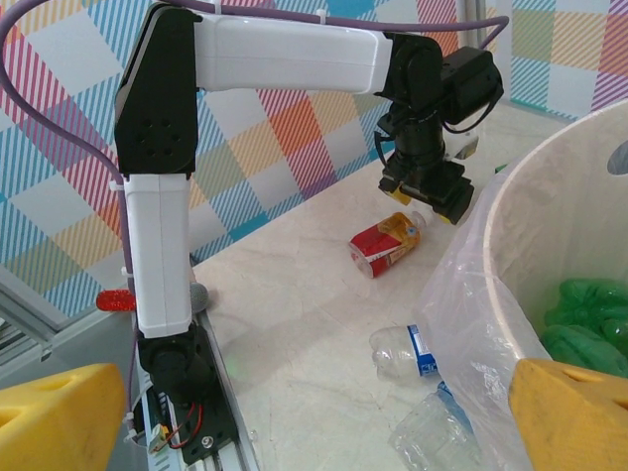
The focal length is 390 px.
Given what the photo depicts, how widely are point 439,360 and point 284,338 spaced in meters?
0.398

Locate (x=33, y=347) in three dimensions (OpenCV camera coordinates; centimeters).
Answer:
(-53.0, 21.1, 72.2)

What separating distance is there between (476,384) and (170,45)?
28.5 cm

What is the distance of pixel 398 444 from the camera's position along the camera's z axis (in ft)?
1.329

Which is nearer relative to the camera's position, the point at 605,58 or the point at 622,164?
the point at 622,164

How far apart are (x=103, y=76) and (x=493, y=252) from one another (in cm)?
61.5

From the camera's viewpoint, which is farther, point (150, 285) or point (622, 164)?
point (150, 285)

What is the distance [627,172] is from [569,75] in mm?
552

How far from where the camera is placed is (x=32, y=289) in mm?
696

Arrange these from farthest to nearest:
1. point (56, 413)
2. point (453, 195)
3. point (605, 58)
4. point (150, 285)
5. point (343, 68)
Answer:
1. point (605, 58)
2. point (453, 195)
3. point (150, 285)
4. point (343, 68)
5. point (56, 413)

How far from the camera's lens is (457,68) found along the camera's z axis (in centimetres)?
41.1

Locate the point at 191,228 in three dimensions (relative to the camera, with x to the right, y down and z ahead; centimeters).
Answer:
(-24.1, -1.4, 76.8)

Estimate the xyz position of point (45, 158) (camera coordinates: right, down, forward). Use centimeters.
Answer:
(-41.9, -12.1, 59.8)

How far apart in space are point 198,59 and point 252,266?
434mm

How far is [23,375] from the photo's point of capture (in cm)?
67.8

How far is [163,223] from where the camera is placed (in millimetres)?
366

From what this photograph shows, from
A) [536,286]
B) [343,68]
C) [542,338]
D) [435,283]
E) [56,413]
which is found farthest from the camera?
[343,68]

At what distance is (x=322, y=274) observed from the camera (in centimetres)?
61.9

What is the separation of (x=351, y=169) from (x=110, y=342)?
22.94 inches

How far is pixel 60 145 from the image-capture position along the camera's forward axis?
598mm

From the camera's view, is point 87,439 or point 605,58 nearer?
point 87,439

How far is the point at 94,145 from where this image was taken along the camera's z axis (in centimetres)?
62.0

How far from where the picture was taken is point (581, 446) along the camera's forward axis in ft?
0.233
